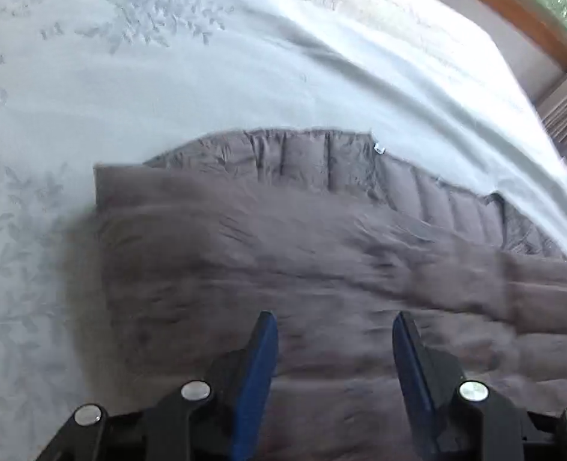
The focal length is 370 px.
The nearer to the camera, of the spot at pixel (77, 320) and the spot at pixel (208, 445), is the spot at pixel (208, 445).
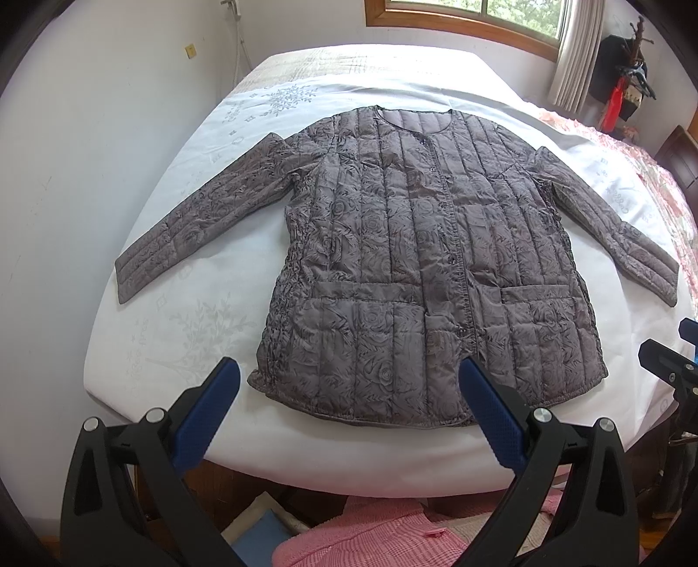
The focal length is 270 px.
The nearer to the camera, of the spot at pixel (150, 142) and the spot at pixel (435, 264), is the spot at pixel (435, 264).
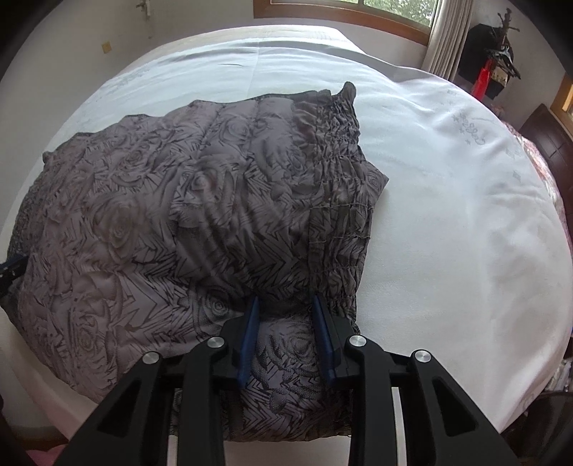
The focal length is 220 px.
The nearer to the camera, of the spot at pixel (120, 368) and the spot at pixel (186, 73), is the spot at pixel (120, 368).
